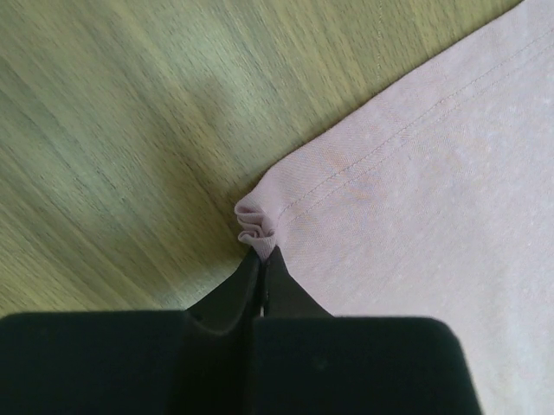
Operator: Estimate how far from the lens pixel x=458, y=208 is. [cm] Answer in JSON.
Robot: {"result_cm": 17.4}
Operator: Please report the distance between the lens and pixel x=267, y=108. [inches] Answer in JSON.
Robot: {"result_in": 5.4}
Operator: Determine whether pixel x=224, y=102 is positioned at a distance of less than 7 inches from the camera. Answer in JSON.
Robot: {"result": true}
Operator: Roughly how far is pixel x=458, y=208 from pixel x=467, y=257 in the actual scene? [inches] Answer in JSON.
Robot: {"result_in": 1.2}
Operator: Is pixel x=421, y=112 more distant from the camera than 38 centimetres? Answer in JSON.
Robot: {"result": false}
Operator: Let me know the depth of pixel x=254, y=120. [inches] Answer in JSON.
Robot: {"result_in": 5.4}
